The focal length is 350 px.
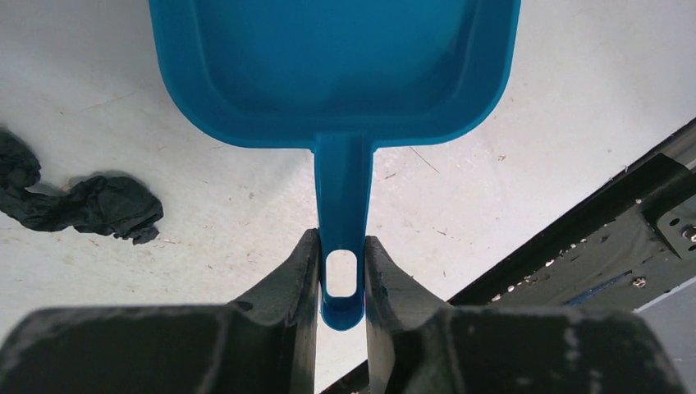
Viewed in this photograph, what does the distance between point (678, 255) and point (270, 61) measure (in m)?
0.309

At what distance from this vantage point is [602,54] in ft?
0.550

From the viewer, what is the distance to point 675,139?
0.206 metres

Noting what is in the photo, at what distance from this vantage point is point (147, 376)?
1.17 inches

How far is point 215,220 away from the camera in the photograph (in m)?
0.196

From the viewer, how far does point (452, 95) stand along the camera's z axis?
0.460 ft

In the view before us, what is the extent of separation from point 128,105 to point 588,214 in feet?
0.907

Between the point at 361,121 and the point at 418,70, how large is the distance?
3.2 cm

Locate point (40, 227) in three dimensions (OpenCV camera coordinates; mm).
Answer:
(-149, 14, 168)

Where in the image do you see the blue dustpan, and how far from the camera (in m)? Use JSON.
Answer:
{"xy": [337, 66], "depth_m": 0.134}

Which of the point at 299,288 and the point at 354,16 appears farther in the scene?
the point at 354,16

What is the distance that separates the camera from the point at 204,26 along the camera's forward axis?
12.2cm

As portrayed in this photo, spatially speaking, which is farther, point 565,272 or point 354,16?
point 565,272

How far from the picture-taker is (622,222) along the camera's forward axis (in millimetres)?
236

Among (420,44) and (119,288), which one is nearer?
(420,44)

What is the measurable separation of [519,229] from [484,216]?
30 mm

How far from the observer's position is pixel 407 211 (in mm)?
210

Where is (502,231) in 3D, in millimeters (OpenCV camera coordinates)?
(100, 22, 230)
